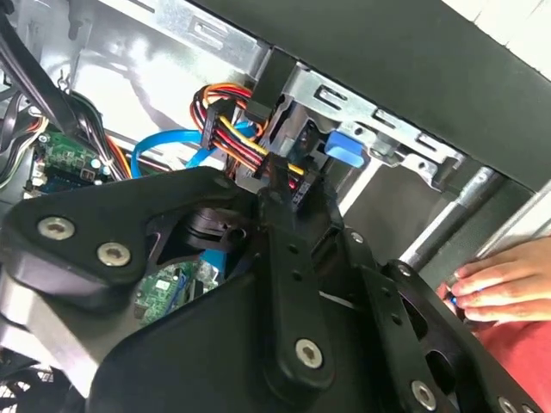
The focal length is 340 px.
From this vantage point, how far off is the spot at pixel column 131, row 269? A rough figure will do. approx. 3 in
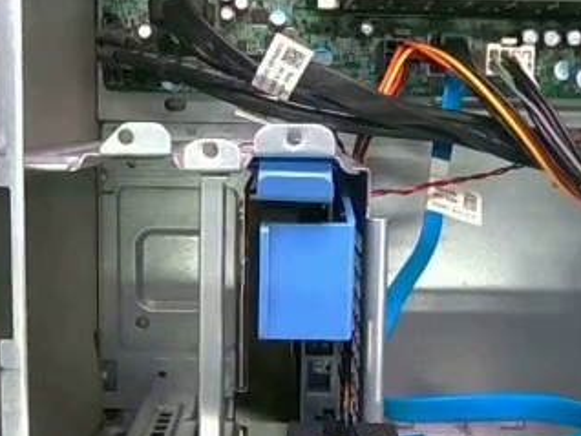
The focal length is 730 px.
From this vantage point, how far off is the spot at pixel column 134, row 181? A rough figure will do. approx. 12 in
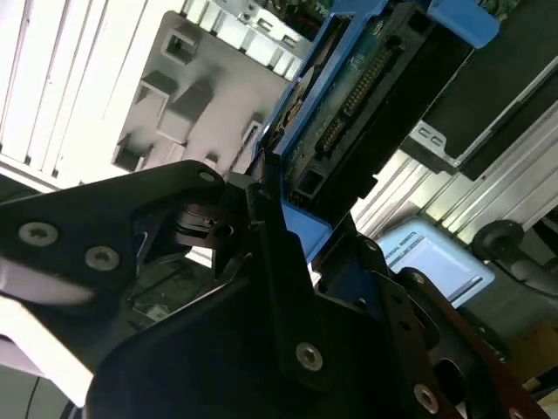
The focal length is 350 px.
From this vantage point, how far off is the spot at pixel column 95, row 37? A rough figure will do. approx. 17 in
